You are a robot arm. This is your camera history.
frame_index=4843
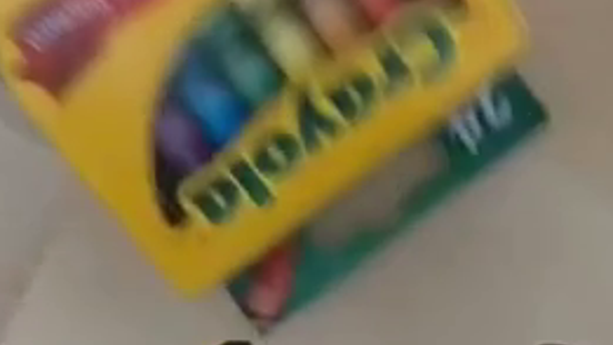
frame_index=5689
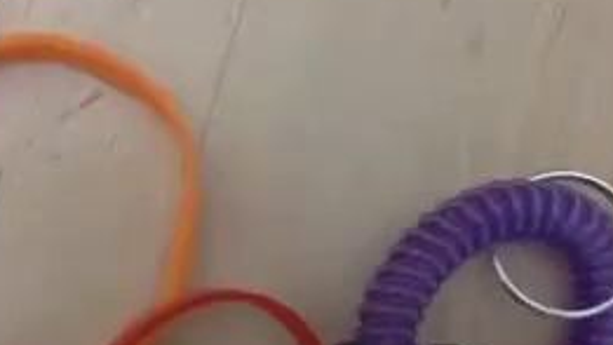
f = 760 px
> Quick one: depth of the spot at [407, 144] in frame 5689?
~4.8 in
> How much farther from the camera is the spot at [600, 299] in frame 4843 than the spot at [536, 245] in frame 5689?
1.3 in
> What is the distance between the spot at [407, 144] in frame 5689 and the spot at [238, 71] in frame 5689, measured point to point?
~1.1 in
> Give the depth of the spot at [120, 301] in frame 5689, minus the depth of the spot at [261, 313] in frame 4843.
-1.7 in
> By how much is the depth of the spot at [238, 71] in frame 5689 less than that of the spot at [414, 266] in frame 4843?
1.5 in
